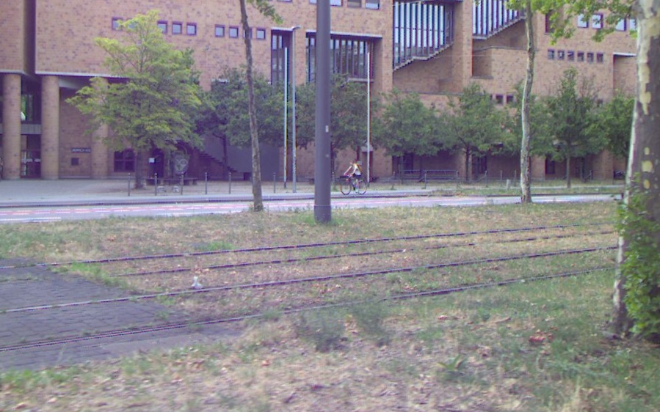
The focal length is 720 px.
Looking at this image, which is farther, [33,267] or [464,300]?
[33,267]

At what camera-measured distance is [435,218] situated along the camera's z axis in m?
17.4

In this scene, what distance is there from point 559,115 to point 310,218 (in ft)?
117

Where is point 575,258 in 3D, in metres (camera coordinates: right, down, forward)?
(3.52, 0.71, 11.32)

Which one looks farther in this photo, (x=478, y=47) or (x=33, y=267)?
(x=478, y=47)

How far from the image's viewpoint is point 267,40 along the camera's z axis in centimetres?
5938

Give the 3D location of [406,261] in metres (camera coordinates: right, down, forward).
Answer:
(1.02, 0.72, 10.34)

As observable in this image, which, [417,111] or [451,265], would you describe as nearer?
[451,265]

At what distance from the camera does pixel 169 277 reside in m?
8.80

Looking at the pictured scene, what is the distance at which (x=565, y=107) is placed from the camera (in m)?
45.6

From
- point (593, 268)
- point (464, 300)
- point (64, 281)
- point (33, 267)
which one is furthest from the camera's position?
point (593, 268)

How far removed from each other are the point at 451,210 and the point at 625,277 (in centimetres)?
1384

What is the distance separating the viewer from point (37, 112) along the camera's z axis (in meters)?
55.9

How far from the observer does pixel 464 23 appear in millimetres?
68346

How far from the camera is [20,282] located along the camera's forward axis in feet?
25.9

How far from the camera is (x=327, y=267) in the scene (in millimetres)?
10003

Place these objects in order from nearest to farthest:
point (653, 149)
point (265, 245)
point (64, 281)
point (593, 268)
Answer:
point (653, 149) < point (64, 281) < point (593, 268) < point (265, 245)

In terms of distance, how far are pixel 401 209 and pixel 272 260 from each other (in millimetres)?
8413

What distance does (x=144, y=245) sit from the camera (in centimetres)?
1176

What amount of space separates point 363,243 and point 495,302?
559cm

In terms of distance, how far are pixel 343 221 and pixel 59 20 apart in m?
43.0

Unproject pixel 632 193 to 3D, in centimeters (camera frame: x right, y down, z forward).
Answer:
(200, -9, 524)

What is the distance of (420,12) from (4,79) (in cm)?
3936
